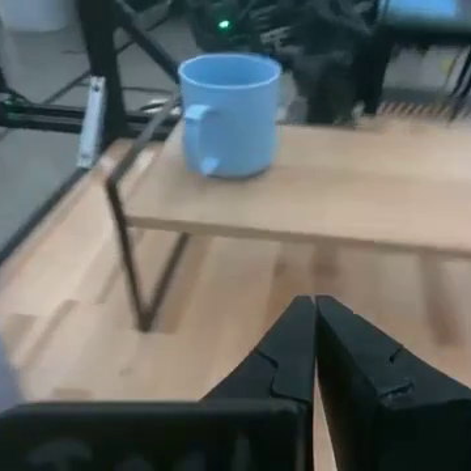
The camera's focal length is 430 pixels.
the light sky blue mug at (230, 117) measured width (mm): 78
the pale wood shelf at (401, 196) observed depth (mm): 375
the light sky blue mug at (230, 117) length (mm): 113
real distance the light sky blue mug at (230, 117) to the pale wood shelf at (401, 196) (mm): 163
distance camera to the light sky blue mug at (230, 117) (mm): 334
